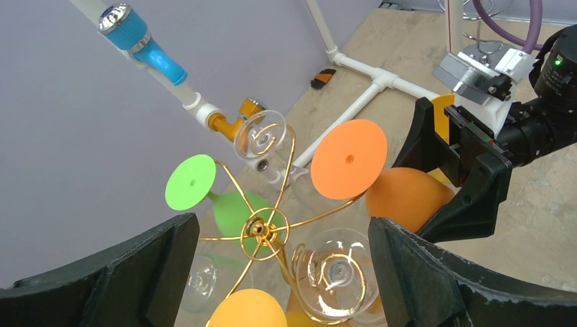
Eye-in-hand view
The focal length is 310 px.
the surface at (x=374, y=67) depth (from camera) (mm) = 811
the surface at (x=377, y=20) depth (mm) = 903
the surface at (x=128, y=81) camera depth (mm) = 578
